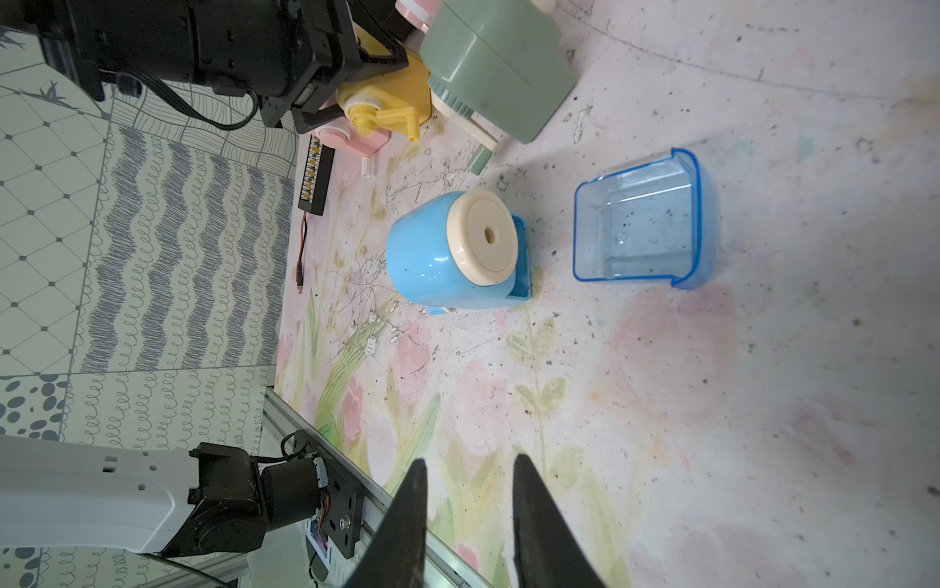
I can touch the blue pencil sharpener at (x=458, y=243) with my fingertips by moving 0.5 cm to the left, 3.3 cm up and 9.2 cm forward.
